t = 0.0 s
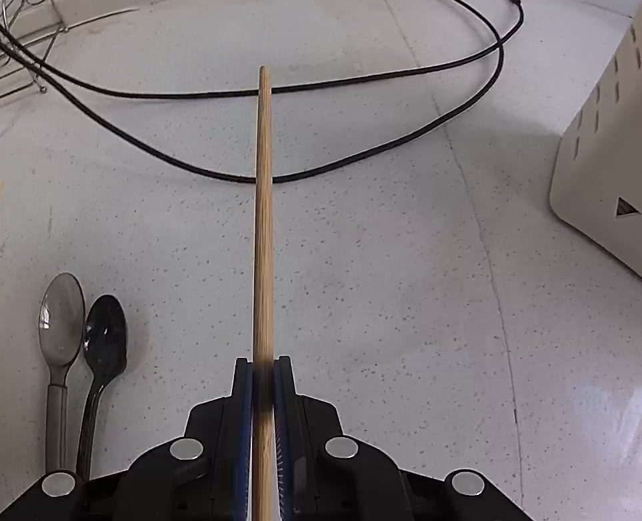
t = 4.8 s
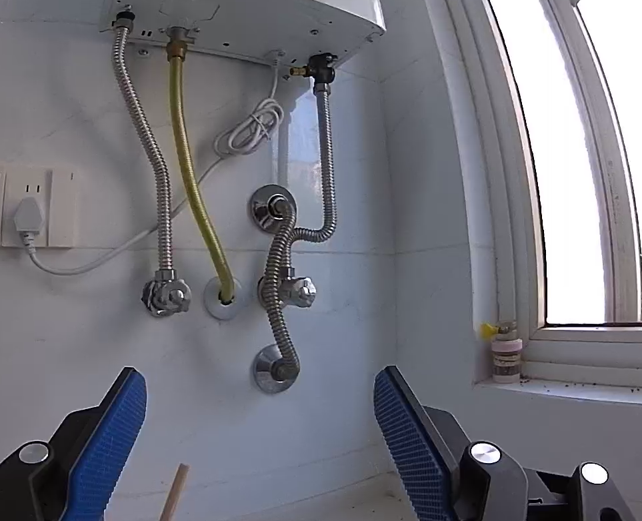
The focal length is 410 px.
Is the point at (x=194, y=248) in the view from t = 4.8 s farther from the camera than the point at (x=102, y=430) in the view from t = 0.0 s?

Yes

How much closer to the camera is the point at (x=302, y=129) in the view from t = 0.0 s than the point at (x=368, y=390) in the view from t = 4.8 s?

36.4 cm

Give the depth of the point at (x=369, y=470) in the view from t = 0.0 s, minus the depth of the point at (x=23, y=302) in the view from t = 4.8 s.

-28.0 cm

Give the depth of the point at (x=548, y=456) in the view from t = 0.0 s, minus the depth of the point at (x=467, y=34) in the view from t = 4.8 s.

-41.3 cm

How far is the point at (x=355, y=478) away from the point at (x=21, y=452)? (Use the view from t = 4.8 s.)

About 61.2 cm

